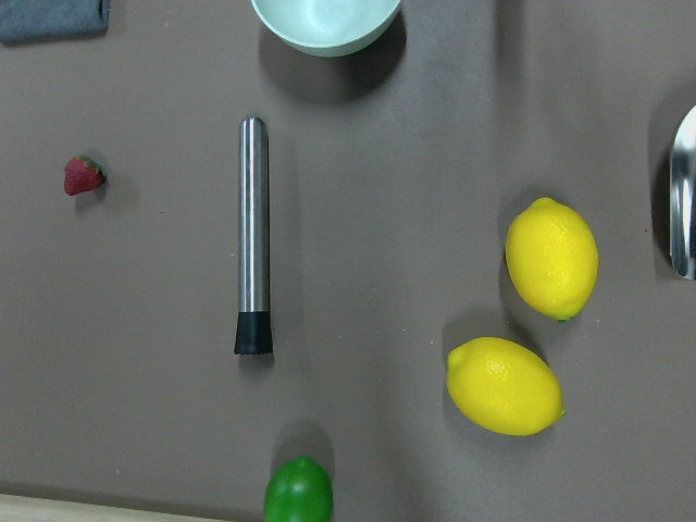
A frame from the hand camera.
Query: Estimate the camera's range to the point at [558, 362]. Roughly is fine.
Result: 41 cm
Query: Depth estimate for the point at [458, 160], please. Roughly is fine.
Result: 43 cm
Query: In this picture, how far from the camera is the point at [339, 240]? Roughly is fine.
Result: 44 cm
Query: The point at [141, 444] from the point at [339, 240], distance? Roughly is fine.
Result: 25 cm
